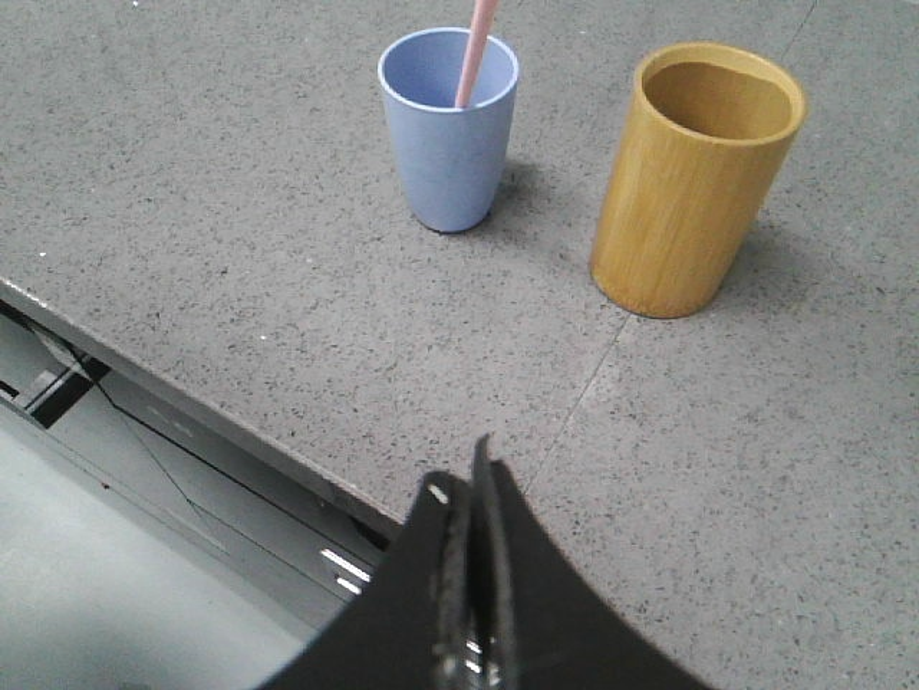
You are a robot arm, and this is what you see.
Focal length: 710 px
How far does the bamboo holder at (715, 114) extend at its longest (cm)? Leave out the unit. 14.8
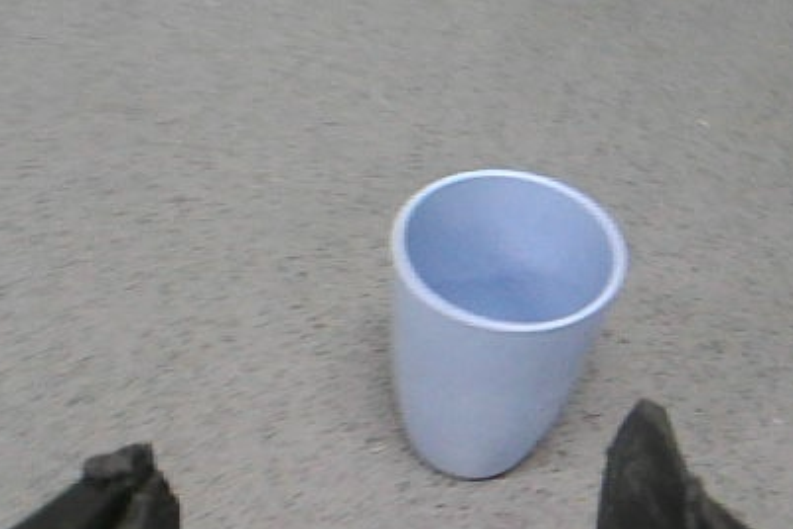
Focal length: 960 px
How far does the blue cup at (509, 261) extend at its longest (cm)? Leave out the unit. 11.7
